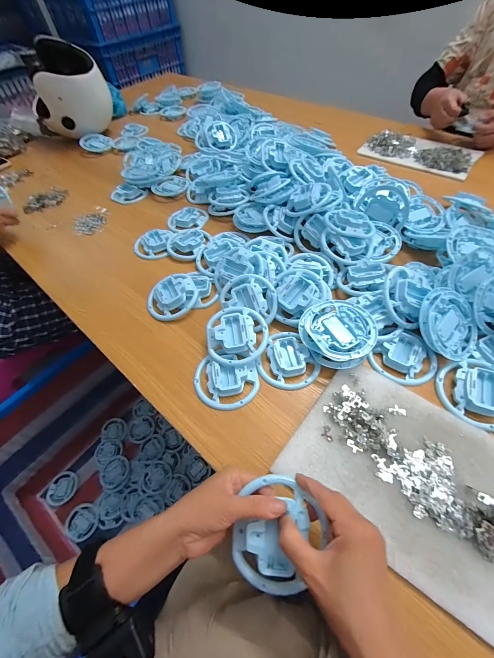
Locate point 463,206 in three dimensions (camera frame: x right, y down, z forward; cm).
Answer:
(46.4, -26.3, 59.2)

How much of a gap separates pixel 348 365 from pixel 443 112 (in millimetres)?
860

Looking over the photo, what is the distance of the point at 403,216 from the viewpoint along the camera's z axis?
56.9cm

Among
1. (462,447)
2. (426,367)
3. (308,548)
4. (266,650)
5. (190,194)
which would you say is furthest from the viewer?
(190,194)

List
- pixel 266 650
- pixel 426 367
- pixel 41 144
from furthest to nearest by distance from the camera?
pixel 41 144 > pixel 426 367 > pixel 266 650

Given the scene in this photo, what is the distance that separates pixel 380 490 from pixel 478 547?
0.103 m

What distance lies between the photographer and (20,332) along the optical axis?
756mm

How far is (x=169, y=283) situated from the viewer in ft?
1.732

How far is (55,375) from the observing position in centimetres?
84.1

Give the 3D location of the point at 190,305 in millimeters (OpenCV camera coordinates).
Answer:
(-104, -42, 506)

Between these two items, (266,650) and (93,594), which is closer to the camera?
(93,594)

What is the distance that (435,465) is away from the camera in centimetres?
34.1

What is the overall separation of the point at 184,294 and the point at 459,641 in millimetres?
540

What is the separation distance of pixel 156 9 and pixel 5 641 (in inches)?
92.93

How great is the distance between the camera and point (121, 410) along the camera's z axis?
1.119 metres

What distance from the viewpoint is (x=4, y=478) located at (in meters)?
0.835

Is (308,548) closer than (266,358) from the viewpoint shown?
Yes

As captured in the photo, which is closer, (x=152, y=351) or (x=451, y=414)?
(x=451, y=414)

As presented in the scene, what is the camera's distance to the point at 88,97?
2.933 feet

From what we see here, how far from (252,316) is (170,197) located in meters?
0.501

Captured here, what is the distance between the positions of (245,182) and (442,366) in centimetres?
61.8

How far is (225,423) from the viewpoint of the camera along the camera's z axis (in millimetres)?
402

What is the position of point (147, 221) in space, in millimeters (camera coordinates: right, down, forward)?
(-253, -273, 699)
